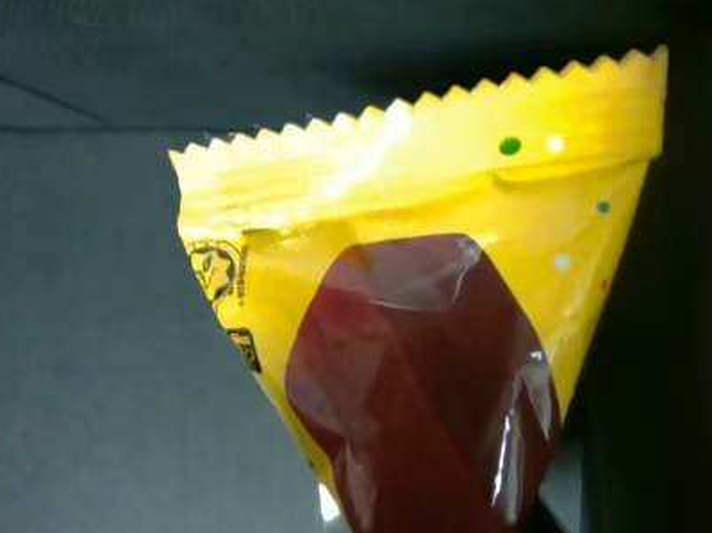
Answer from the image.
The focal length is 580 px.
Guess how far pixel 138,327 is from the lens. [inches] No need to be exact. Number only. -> 6
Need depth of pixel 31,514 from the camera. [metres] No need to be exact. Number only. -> 0.16
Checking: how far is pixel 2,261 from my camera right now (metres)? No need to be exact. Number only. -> 0.16
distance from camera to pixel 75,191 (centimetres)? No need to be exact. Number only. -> 16
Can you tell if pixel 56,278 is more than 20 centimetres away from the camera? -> no
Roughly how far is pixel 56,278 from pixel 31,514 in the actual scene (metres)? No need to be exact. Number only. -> 0.06
